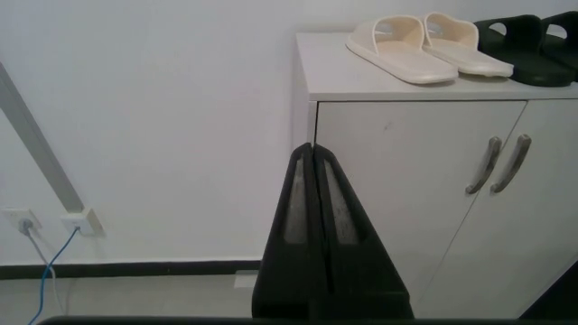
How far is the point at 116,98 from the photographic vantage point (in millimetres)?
504

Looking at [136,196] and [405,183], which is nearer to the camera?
[405,183]

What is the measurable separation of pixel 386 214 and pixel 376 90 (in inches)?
6.76

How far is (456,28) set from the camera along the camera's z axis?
0.360 meters

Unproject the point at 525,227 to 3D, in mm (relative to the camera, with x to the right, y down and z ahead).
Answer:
(341, 89, 414)

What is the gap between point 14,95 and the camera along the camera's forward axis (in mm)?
488

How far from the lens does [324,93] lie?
0.268 m

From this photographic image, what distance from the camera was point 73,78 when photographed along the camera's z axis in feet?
1.576

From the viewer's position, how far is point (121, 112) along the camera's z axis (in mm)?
518

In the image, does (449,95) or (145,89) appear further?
(145,89)

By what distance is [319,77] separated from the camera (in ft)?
0.968

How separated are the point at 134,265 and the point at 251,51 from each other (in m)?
0.617

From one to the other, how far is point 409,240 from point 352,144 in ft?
0.651

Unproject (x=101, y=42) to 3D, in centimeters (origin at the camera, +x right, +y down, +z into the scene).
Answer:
(-28.5, -18.9, 45.3)

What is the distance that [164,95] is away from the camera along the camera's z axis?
19.91 inches

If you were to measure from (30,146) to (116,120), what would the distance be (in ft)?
0.545

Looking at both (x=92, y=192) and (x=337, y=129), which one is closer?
(x=337, y=129)

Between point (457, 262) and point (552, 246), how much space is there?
14.5 centimetres

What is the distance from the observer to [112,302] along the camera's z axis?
740 millimetres

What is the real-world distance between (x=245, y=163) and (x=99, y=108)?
0.273 meters

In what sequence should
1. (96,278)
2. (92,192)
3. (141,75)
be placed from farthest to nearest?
(96,278) > (92,192) > (141,75)

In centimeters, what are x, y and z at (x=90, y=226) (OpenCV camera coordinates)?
(-43.2, 13.4, 64.9)

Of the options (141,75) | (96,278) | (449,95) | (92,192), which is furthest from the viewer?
(96,278)
